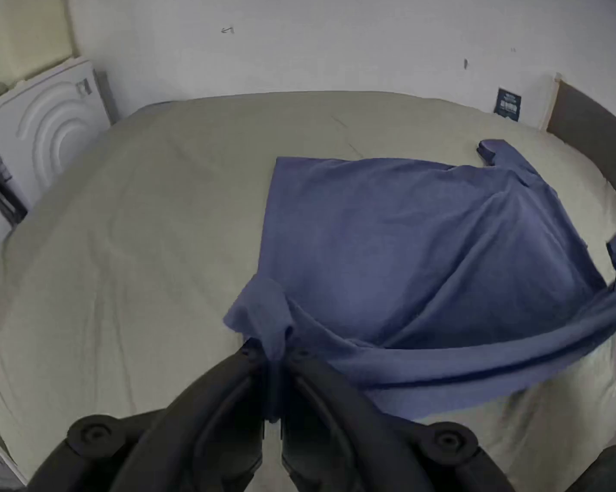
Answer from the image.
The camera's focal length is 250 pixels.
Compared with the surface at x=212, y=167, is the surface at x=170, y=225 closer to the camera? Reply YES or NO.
YES
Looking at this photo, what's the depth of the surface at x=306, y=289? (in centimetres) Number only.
23.8
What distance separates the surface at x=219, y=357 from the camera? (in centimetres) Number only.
19.2
